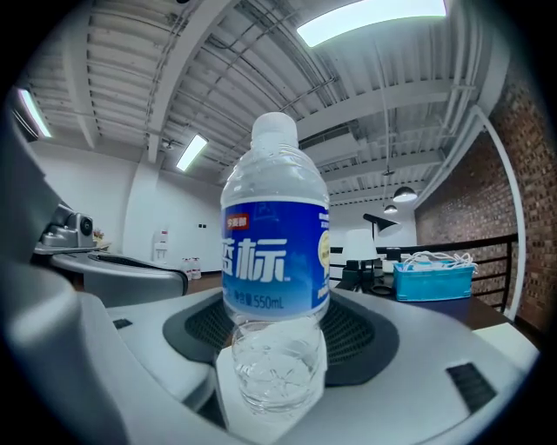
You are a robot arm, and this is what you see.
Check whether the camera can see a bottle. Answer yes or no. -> yes
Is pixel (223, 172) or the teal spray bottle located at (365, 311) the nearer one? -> This image doesn't seem to have a teal spray bottle in it.
